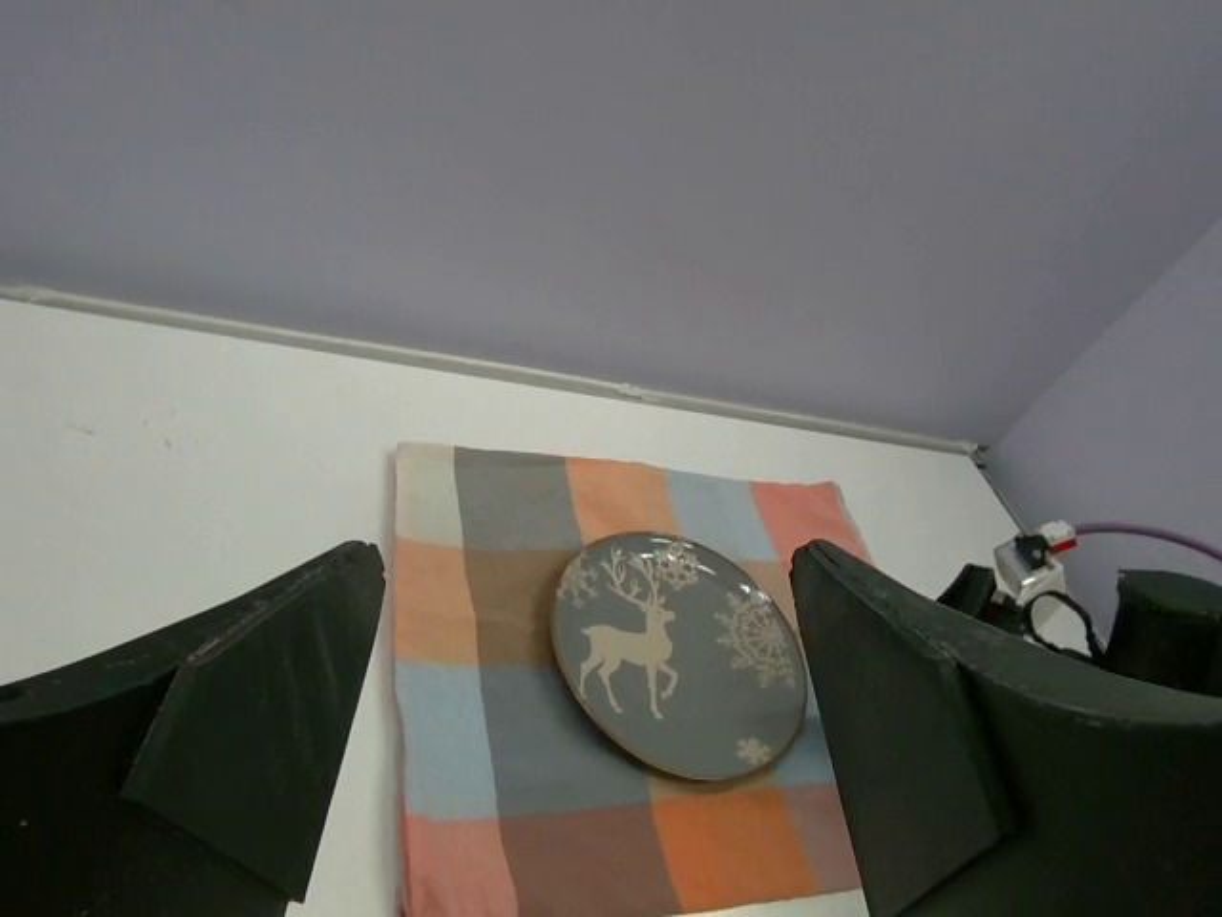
depth reading for the cloth located at (531, 816): 18 inches
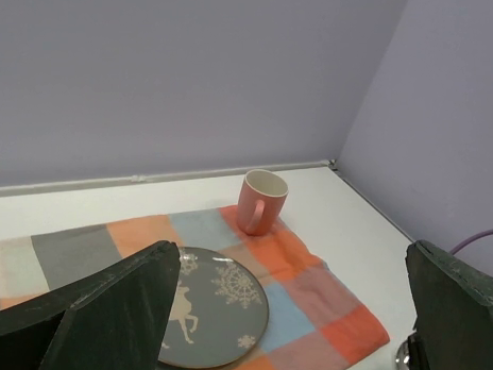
depth reading for the cloth located at (321, 332): 25 inches
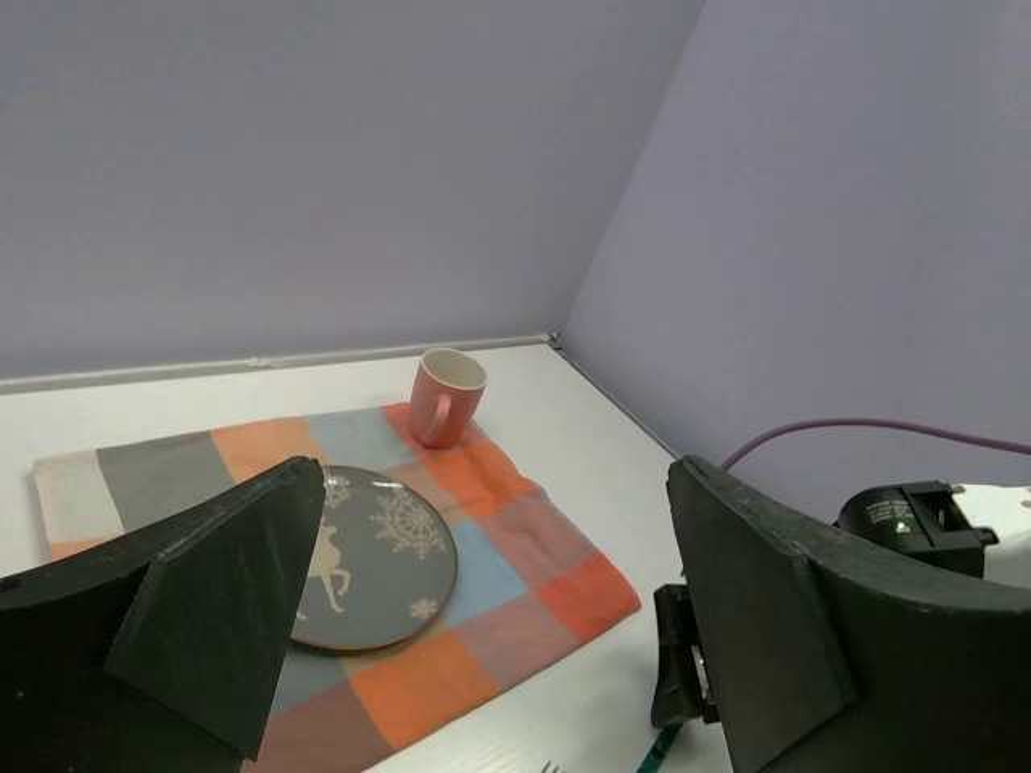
depth reading for the cup located at (448, 387): 28 inches
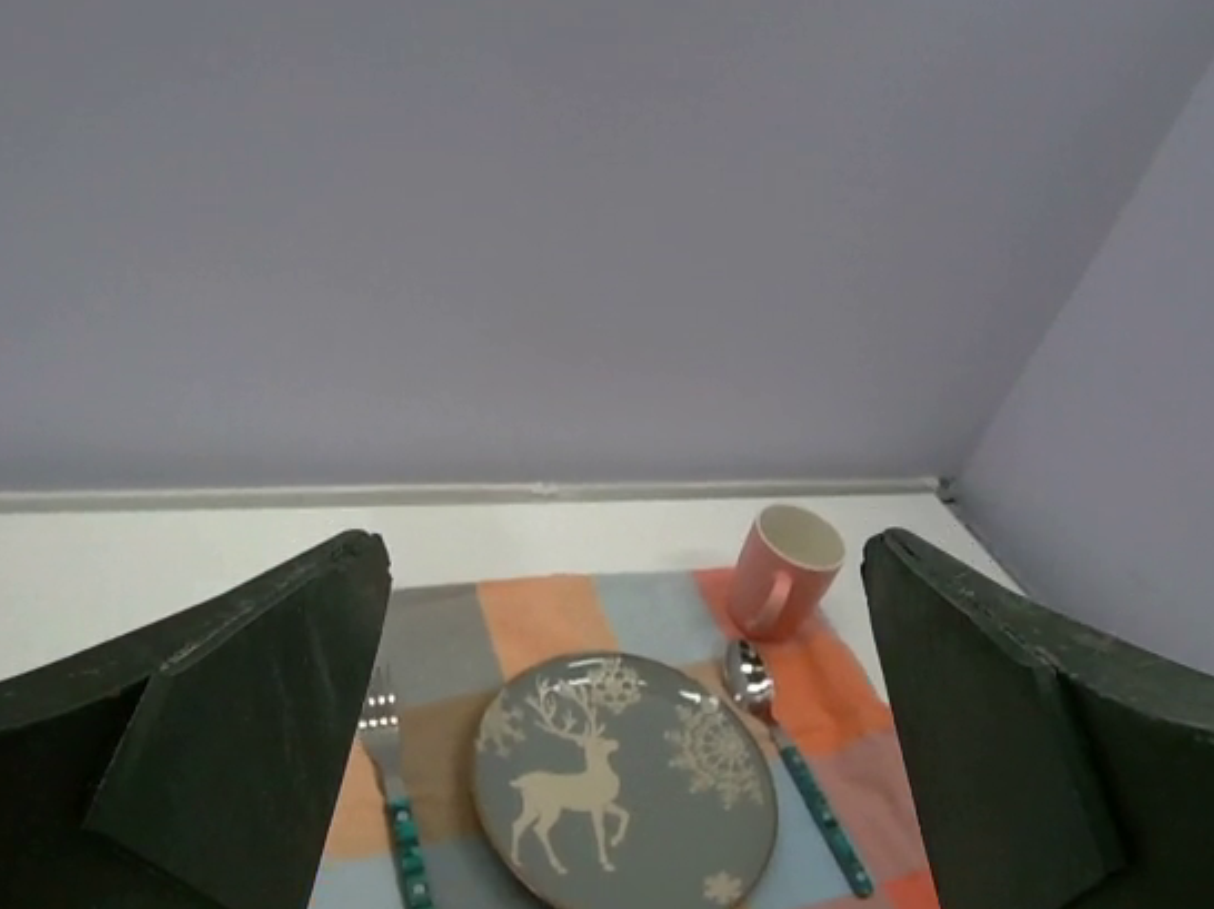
depth reading for the plate located at (625, 801): 23 inches
